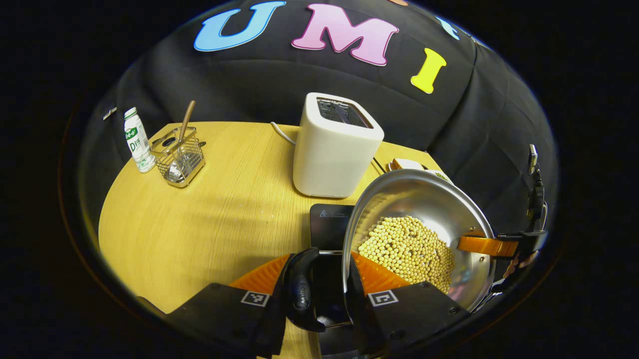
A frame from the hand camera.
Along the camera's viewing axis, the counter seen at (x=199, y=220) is 0.21 m out.
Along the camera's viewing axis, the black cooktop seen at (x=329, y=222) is 0.22 m out.
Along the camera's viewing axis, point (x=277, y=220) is 0.25 m out.
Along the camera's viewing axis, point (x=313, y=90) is 0.51 m out.
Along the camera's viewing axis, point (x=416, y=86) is 0.50 m out.
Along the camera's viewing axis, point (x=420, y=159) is 0.55 m out.
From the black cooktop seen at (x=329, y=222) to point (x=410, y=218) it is 0.13 m.
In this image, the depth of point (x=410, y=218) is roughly 0.22 m.
